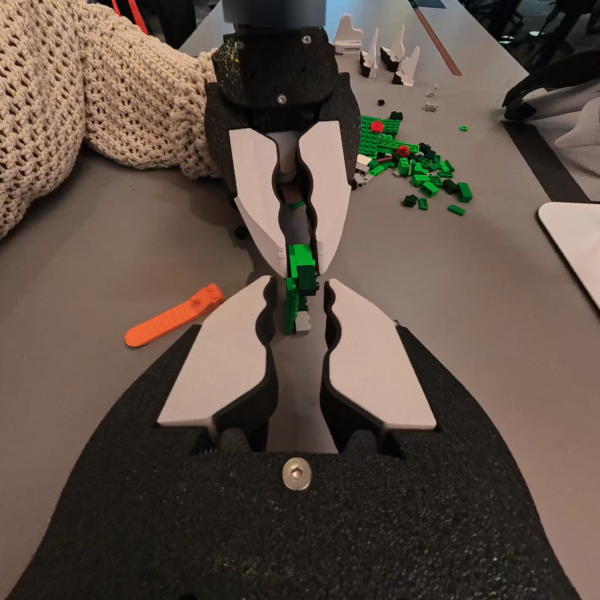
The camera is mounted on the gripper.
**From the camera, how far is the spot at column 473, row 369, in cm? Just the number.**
18.3

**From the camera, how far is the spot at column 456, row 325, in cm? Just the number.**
20.1

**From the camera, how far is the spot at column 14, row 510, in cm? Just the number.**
13.3

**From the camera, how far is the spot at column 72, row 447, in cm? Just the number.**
14.8

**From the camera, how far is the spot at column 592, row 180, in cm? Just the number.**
30.8

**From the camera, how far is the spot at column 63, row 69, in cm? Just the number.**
22.5

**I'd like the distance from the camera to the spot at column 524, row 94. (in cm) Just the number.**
33.8

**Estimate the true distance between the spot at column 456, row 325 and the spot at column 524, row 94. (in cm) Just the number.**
37.1

